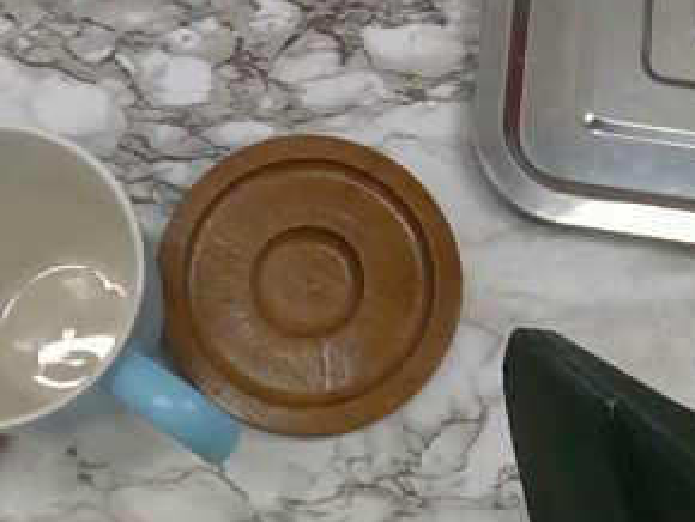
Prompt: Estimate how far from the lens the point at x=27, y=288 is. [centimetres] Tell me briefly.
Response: 33.5cm or so.

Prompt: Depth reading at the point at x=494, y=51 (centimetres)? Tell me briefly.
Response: Around 36.7cm.

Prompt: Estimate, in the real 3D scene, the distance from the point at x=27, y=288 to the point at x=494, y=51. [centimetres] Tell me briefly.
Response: Around 19.9cm, point to point.

